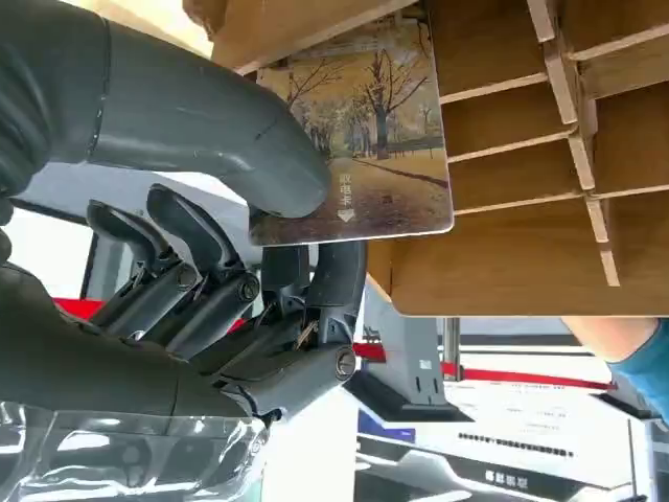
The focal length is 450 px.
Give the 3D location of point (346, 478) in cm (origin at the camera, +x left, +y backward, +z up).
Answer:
(-10.0, -387.3, -196.5)

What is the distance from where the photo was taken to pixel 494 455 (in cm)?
774.9

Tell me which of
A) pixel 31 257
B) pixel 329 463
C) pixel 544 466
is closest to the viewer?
pixel 31 257

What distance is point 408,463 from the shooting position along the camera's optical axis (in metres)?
8.663

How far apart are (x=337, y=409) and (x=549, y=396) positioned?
509.1 cm

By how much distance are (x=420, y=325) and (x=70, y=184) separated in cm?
212.8

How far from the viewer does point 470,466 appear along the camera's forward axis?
7.943 metres

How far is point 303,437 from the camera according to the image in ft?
11.697

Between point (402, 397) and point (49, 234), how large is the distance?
2629mm

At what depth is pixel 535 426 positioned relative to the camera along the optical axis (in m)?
7.453

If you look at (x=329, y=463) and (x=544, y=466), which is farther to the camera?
(x=544, y=466)

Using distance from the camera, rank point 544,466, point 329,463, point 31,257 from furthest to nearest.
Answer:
point 544,466, point 329,463, point 31,257

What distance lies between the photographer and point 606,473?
6.736 meters

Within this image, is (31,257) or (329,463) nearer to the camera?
(31,257)

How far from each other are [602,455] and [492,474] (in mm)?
1753

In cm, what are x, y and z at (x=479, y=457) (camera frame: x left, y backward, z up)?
(-252.2, -790.0, -361.0)

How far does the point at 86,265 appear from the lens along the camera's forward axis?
120.67 inches

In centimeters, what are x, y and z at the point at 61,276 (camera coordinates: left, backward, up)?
(183.0, -294.1, -17.1)

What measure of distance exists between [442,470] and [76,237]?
7.602 metres

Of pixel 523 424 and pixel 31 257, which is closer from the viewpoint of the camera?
pixel 31 257

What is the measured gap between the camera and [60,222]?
9.657ft

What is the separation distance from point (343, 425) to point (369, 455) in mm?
5942

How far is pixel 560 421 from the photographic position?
7249 millimetres
